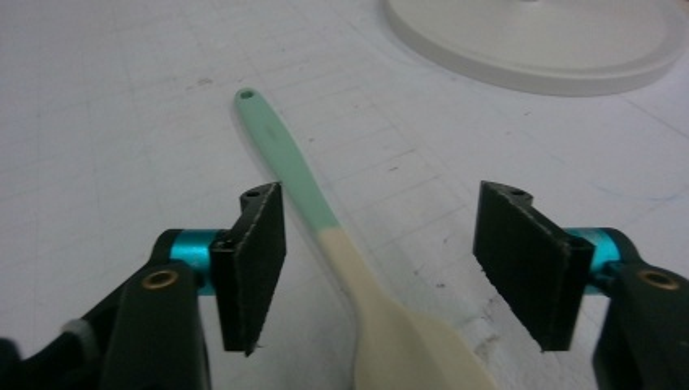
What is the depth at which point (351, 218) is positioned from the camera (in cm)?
15.0

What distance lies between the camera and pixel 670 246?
14.3 cm

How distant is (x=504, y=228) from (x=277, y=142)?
11.8 centimetres

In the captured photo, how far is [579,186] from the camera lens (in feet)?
0.532

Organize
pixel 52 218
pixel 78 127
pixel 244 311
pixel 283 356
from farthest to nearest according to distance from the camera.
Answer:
pixel 78 127 > pixel 52 218 > pixel 283 356 > pixel 244 311

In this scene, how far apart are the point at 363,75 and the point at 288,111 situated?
0.179 feet

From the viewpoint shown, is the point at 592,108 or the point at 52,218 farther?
the point at 592,108

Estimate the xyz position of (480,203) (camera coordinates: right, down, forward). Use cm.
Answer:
(3.8, 0.3, 10.0)

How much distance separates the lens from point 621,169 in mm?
169

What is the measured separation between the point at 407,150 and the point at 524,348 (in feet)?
0.321

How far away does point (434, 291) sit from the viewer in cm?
13.0

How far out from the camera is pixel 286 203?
0.506 ft

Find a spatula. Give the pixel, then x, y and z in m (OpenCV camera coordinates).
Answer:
(342, 244), at (-0.001, 0.020, 0.142)

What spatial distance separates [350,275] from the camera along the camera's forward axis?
13.4 centimetres

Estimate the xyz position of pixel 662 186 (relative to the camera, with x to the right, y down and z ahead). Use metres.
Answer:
(0.147, -0.004, 0.163)

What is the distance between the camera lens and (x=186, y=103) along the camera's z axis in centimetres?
19.8

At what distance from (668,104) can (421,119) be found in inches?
5.66

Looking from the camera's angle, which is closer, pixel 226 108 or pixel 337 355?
pixel 337 355
